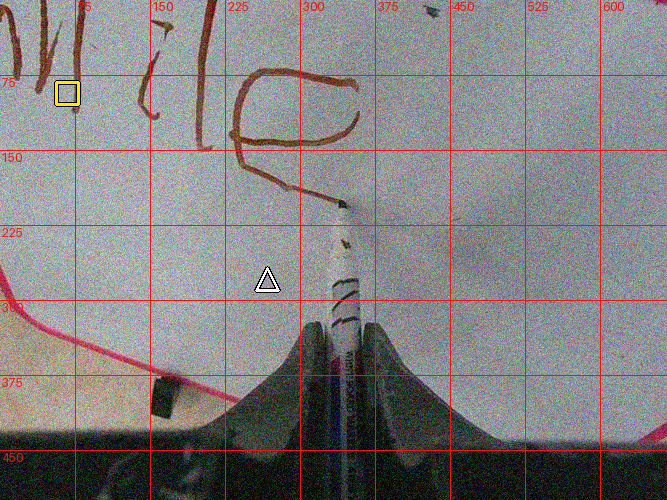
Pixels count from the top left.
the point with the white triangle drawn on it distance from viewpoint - 9.0 inches
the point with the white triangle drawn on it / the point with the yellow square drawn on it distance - 4.1 inches
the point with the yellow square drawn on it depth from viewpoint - 7.5 inches
